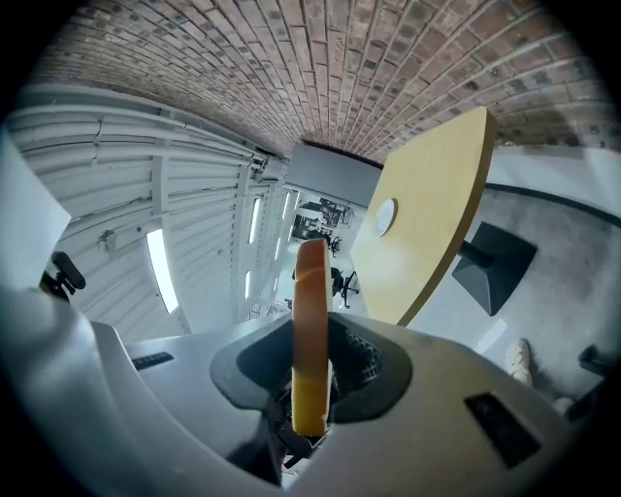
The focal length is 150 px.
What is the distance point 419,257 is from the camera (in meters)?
0.293

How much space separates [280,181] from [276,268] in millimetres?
2983

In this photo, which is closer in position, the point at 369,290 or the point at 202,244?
the point at 369,290

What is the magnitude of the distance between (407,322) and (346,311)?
97.68 inches

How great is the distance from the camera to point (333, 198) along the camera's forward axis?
1762 mm

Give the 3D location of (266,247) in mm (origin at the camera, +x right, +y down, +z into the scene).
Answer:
(-1551, 27, 4859)

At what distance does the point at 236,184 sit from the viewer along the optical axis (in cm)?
296.4

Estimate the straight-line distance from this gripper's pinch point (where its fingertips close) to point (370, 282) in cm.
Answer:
45.9

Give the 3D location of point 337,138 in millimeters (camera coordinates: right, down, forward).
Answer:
(239, -1022, 1193)

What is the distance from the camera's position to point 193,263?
2.406 meters

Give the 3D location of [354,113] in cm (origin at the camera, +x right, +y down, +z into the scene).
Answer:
(24.9, -77.7, 66.2)

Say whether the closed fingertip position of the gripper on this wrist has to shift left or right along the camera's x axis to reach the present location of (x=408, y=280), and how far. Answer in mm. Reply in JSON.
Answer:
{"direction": "right", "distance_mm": 237}

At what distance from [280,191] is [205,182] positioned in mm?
2628

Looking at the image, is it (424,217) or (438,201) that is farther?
(424,217)

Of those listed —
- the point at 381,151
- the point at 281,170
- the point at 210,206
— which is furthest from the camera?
the point at 281,170

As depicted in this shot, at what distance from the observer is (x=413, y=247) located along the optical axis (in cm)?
32.4

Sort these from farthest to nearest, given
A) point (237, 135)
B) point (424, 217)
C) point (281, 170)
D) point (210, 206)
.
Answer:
point (281, 170) > point (210, 206) > point (237, 135) > point (424, 217)

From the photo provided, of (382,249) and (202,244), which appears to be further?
(202,244)

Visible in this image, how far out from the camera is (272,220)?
4.652 m

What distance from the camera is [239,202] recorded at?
10.477 ft

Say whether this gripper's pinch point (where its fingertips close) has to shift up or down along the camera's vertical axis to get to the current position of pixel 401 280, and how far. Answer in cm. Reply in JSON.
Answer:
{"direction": "down", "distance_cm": 3.3}

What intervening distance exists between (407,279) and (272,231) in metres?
4.714

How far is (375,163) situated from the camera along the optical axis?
1571 millimetres

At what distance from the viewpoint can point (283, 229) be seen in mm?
4730

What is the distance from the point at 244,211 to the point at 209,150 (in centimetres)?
193.6

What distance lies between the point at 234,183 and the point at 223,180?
1.341 ft

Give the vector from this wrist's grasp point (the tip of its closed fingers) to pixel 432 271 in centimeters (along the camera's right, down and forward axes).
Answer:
(24.9, -0.3, 13.8)
